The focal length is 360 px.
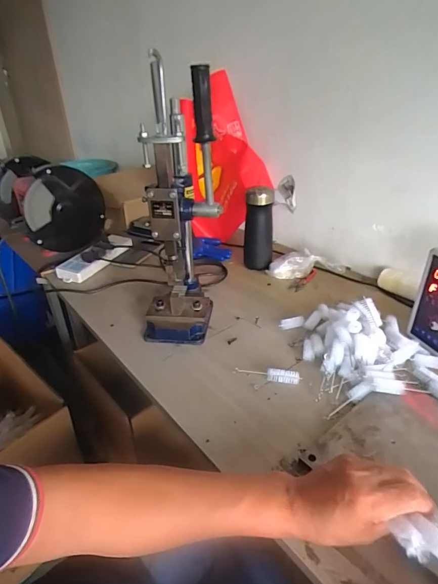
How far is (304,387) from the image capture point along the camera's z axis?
1.871 ft

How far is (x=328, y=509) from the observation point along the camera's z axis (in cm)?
34.7

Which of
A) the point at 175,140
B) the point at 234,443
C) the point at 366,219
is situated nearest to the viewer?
the point at 234,443

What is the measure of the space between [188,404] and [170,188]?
0.345m

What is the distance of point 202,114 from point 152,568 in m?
0.659

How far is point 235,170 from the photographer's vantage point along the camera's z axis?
41.09 inches

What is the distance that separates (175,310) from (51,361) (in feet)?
4.392

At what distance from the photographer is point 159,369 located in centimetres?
62.0

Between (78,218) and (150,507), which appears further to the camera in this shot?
(78,218)

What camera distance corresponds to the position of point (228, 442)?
0.489 meters

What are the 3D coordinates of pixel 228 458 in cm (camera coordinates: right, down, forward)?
(1.3, 21.8, 47.0)

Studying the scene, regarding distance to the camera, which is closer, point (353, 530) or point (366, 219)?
point (353, 530)

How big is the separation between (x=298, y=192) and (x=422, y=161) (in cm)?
34.0

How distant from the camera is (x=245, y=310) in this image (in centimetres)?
78.6

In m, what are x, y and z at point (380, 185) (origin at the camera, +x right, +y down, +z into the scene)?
(0.368, -0.243, 0.818)

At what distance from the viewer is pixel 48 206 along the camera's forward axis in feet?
3.151

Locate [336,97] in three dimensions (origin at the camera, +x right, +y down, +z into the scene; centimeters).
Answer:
(26.7, -44.4, 81.8)

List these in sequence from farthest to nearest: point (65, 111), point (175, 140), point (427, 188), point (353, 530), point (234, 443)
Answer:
point (65, 111) > point (427, 188) > point (175, 140) > point (234, 443) > point (353, 530)

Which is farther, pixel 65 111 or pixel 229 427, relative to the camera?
pixel 65 111

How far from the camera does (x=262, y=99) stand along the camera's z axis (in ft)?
2.872

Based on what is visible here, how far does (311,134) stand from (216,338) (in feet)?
1.948

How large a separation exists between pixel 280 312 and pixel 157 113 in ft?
1.442

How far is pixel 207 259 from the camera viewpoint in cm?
99.3
